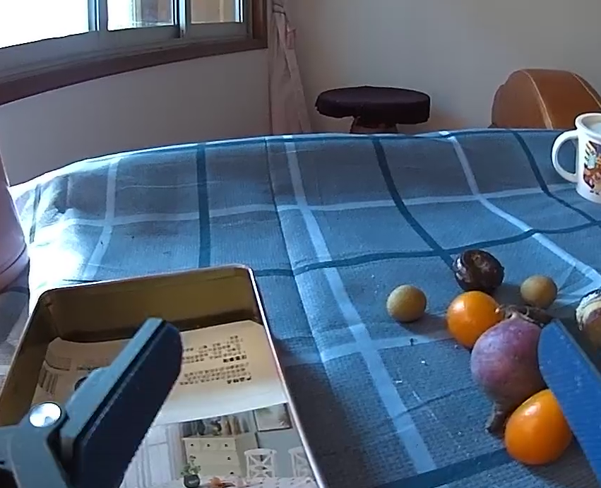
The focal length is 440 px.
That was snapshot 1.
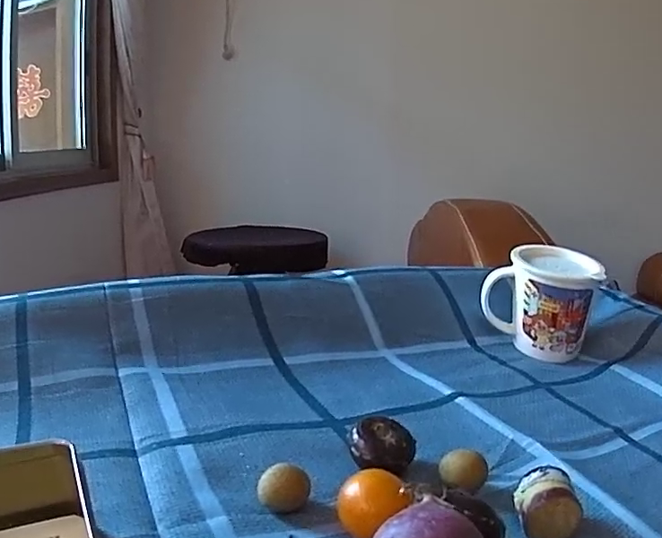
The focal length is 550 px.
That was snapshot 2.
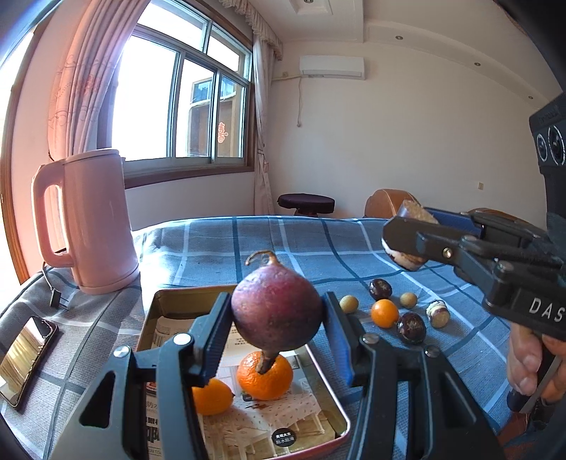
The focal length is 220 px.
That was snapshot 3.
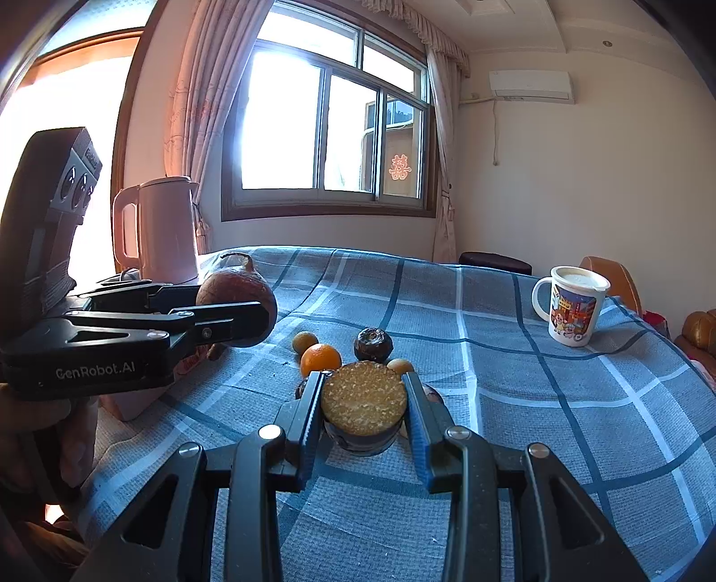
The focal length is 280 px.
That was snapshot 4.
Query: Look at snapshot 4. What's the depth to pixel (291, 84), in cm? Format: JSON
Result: {"answer_cm": 117.3}
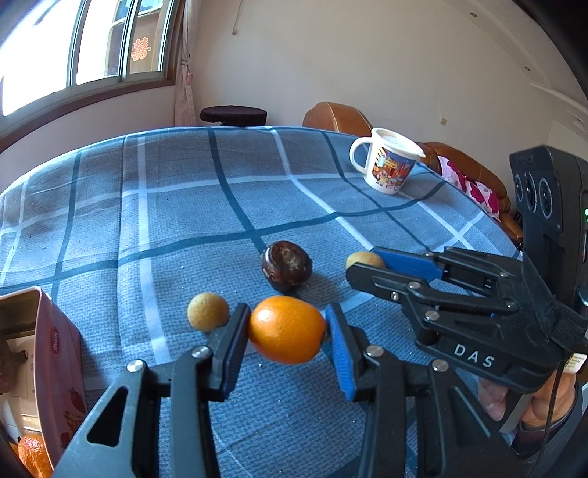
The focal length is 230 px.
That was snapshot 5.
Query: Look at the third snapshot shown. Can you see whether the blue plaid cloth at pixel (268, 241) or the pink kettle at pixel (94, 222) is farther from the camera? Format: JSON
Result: {"answer": "blue plaid cloth"}
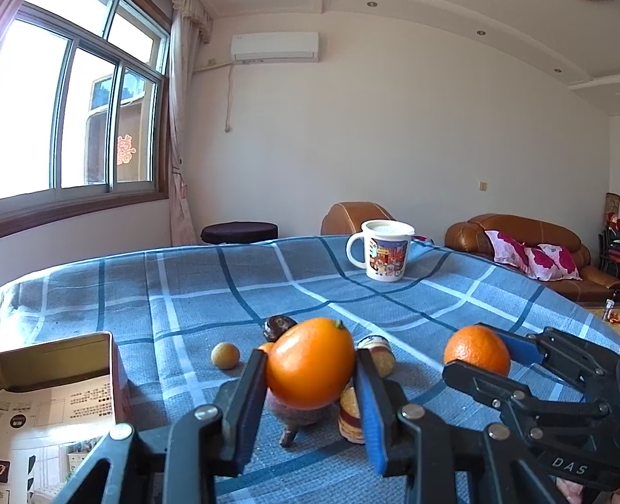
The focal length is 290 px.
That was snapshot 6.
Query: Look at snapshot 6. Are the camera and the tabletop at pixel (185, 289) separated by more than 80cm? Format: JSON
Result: {"answer": false}
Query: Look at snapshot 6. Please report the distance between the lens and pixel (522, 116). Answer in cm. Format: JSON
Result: {"answer_cm": 236.5}
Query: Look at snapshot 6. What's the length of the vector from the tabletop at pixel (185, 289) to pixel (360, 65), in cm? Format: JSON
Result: {"answer_cm": 270.4}
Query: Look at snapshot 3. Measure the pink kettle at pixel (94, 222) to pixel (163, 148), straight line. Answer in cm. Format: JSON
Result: {"answer_cm": 128.0}
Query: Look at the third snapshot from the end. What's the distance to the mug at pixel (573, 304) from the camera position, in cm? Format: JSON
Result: {"answer_cm": 29.1}
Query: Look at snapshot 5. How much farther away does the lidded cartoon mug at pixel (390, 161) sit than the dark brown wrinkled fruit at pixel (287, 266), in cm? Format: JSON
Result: {"answer_cm": 15.4}
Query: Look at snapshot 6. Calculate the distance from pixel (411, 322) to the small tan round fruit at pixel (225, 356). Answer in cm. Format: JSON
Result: {"answer_cm": 23.9}
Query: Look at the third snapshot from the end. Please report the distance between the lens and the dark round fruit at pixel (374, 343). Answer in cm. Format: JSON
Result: {"answer_cm": 27.1}
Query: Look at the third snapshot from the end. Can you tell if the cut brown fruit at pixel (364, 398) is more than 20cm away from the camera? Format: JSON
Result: {"answer": false}
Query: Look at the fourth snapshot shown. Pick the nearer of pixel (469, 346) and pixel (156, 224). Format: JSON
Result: {"answer": "pixel (469, 346)"}
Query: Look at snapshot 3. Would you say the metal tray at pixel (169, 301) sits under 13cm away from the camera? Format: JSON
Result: {"answer": false}
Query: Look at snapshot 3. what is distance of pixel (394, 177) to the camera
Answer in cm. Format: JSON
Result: {"answer_cm": 219.9}
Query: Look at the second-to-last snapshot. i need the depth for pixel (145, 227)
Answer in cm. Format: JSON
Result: {"answer_cm": 18.8}
